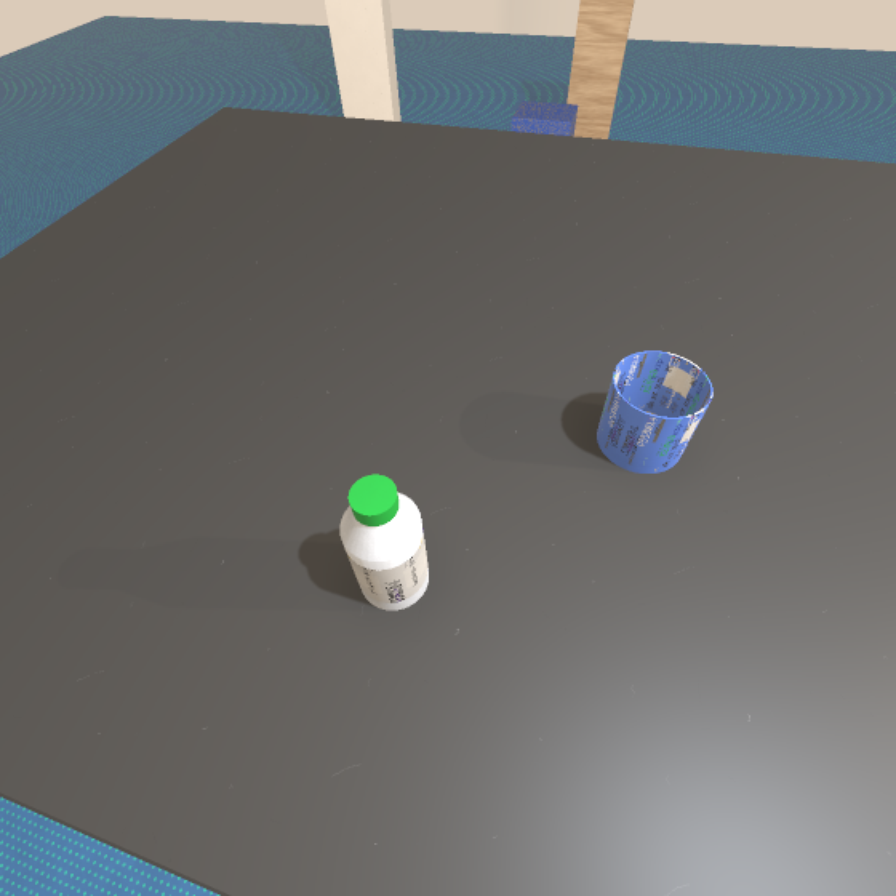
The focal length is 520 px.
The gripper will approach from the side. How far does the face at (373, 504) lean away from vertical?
Approx. 89°.
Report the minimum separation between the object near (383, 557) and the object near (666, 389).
Approx. 19.2 cm.
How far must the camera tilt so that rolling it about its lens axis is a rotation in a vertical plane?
Approx. 52°.
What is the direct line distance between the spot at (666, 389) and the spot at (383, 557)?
Approx. 31.0 cm.
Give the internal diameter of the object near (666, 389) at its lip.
Approx. 7.6 cm.
